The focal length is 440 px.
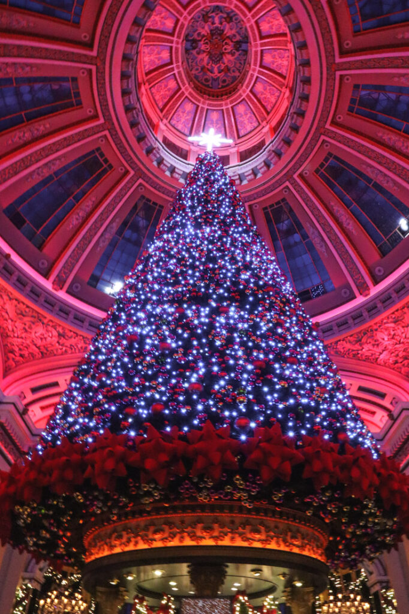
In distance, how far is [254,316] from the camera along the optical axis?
200 inches

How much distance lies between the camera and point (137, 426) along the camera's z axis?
421 cm

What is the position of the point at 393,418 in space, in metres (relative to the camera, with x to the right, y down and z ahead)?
(4.86, 2.86, 11.42)

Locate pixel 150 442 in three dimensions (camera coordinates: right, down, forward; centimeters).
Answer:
(-43, 106, 350)

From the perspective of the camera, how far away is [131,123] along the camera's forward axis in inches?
549

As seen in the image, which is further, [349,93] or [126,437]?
[349,93]

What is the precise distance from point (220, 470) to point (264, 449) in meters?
0.38

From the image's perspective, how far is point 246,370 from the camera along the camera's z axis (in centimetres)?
453

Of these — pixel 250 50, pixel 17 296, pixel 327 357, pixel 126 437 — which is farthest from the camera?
pixel 250 50

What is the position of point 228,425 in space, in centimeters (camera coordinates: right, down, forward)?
(20, 100, 374)

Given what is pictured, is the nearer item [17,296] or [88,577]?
[88,577]

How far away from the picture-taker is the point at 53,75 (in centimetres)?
1176

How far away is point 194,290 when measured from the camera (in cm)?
537

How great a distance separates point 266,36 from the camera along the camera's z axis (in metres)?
15.1

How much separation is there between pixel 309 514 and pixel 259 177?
12.4 meters

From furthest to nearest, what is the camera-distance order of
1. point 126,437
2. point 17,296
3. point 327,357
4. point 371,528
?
point 17,296
point 327,357
point 371,528
point 126,437

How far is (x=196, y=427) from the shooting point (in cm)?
407

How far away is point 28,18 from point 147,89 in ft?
17.5

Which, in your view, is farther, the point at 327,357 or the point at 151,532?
the point at 327,357

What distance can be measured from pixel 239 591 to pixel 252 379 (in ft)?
6.59

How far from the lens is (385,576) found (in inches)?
568

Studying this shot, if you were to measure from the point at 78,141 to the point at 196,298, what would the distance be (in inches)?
403

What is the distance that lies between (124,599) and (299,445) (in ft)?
7.90
